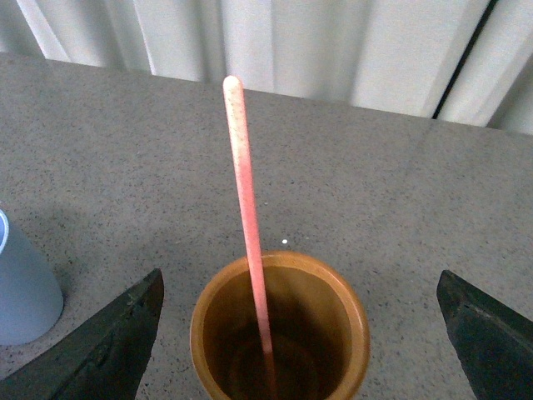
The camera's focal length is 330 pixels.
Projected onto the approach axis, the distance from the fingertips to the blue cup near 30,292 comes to 0.09 metres.
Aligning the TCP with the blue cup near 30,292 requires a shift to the left.
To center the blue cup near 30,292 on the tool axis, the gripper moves 0.17 metres to the left and 0.10 metres down.
